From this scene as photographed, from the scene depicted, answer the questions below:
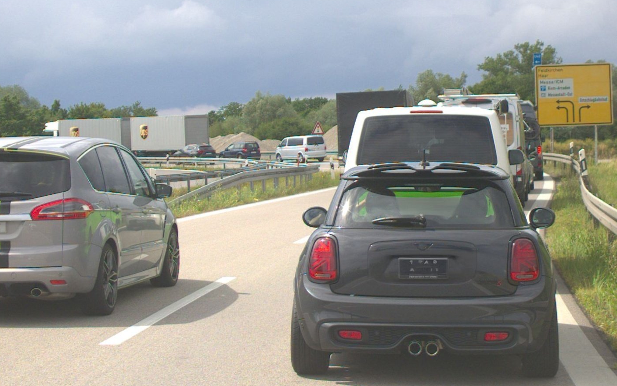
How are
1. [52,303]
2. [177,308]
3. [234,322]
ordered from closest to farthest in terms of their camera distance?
[52,303]
[234,322]
[177,308]

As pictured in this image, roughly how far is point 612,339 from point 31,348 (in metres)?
4.59

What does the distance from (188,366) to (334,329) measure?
4.93 ft

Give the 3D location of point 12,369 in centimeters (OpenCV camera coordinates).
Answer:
(-204, 121, 1032)

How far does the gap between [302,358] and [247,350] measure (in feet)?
5.45

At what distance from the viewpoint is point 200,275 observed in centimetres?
1791

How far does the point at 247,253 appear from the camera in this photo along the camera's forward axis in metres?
21.5

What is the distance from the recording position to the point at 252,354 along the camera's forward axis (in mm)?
11217

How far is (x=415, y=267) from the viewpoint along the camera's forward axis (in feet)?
30.6

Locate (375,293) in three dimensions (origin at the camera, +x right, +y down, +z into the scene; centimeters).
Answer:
(42, 62, 944)

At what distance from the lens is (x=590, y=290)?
50.8 ft

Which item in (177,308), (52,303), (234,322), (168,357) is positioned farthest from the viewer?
(177,308)

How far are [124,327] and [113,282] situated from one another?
683 mm

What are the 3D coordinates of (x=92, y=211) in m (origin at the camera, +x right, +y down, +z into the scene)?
(-1.85, 0.15, 12.83)

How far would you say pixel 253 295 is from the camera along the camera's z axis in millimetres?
15567

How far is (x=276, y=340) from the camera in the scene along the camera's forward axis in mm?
11968

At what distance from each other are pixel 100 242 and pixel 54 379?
9.67 ft

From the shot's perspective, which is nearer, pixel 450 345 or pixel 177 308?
pixel 450 345

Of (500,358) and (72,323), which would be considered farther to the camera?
(72,323)

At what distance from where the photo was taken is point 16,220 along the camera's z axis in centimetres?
1224

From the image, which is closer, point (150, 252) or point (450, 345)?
point (450, 345)

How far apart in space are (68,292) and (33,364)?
1.82m

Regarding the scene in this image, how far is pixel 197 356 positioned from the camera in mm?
11074
